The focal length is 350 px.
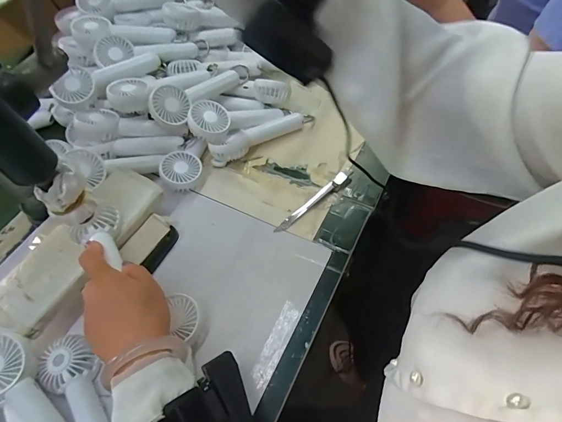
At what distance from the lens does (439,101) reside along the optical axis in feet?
0.939

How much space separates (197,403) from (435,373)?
183mm

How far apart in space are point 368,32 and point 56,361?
0.421 metres

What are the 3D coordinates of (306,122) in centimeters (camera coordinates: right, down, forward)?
(4.0, -13.7, 54.8)

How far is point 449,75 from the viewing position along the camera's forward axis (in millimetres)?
273

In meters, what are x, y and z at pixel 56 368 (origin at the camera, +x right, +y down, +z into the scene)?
(-0.229, 0.161, 0.361)

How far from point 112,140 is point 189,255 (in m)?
0.203

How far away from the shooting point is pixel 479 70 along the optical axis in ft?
0.866

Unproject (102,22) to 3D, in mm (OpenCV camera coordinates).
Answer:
(-271, -285, 538)

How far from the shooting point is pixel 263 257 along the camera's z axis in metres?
0.450

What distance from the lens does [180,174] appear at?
485 mm

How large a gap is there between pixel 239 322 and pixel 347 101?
0.887ft

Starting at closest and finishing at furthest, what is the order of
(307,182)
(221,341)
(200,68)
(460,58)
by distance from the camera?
1. (460,58)
2. (221,341)
3. (307,182)
4. (200,68)

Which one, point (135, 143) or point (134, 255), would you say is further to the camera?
point (135, 143)

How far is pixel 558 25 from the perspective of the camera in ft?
1.394

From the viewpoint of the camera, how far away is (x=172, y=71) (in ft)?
1.823

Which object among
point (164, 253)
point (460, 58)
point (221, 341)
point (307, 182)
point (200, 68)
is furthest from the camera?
point (200, 68)

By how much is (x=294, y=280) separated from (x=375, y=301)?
339mm

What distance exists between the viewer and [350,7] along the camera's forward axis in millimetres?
251

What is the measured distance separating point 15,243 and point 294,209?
1.252 ft

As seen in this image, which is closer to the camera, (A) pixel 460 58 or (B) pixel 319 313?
(A) pixel 460 58

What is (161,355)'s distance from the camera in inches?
11.48

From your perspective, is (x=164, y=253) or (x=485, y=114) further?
(x=164, y=253)
